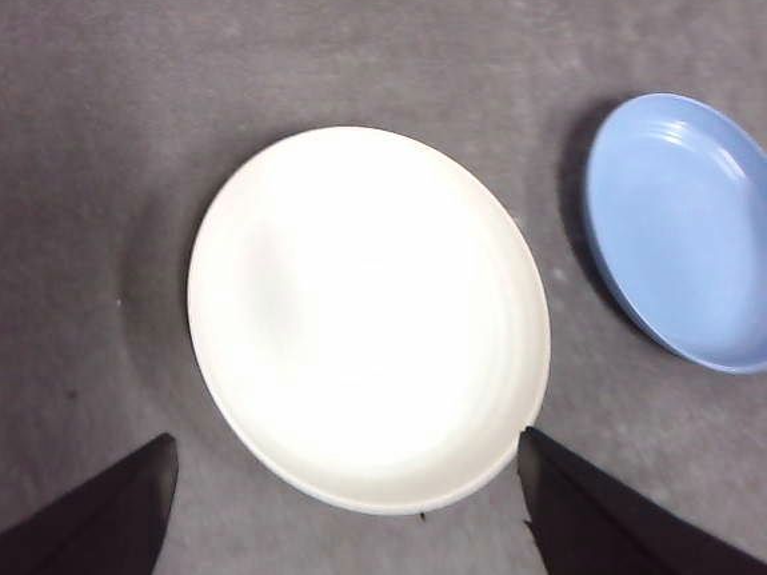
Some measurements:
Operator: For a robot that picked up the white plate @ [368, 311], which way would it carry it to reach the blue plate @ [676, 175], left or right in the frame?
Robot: Right
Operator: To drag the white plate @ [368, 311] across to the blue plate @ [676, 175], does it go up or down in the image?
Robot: Up
